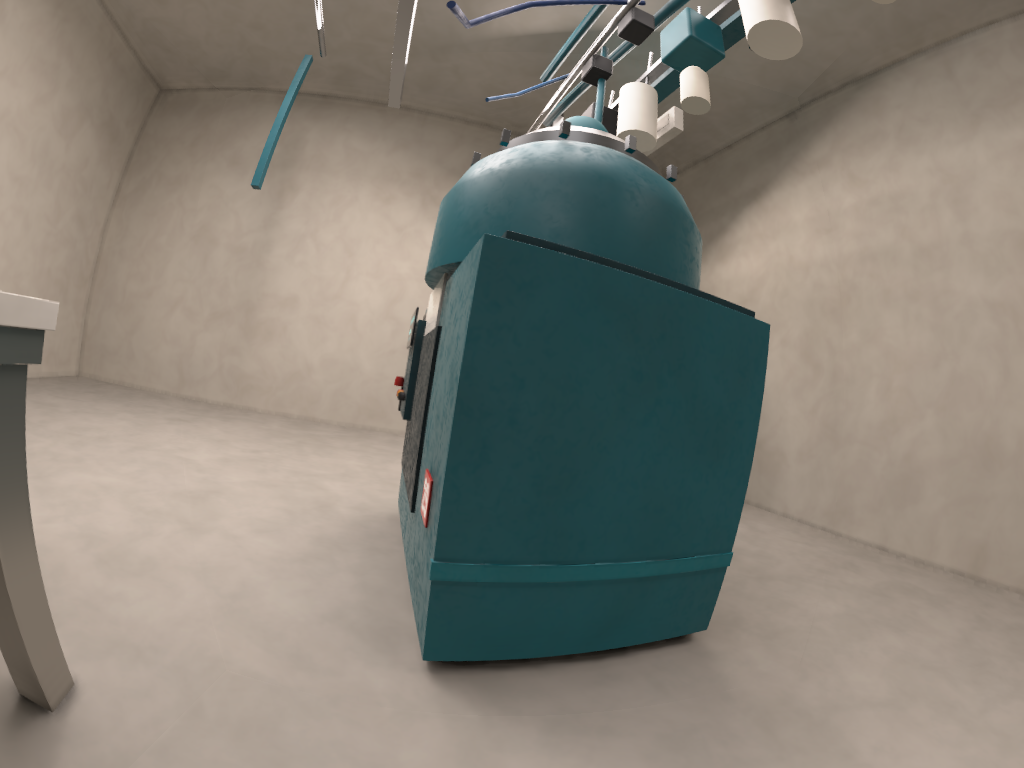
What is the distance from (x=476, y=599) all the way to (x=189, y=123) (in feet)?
21.45

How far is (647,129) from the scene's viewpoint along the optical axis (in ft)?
7.09

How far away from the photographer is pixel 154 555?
1003 millimetres

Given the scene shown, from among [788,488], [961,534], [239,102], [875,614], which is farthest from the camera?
[239,102]

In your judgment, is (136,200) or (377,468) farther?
(136,200)

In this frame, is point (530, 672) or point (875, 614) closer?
point (530, 672)

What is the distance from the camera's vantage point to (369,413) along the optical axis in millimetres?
4755

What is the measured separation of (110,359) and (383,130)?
465.6 cm

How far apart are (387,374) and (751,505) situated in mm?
4176

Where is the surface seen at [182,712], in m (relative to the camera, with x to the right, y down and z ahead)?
(-0.679, 0.676, 0.487)

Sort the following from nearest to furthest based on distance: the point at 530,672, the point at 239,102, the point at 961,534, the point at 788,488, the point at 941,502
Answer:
the point at 530,672, the point at 961,534, the point at 941,502, the point at 788,488, the point at 239,102

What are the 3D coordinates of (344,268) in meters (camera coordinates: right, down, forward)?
(-1.972, -1.360, 4.589)

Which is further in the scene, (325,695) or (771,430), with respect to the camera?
(771,430)

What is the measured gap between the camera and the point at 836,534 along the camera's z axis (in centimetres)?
253.6

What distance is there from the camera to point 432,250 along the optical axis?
1.46 metres

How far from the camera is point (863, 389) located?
2.54 m

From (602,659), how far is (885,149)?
425.6 cm

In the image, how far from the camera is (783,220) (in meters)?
3.47

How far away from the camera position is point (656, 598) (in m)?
1.09

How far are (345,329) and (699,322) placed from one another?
4.34 metres

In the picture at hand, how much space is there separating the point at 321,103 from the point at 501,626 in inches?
236.65

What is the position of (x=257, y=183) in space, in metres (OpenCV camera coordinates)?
(-2.308, -1.818, 3.053)

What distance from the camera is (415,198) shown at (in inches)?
188.51
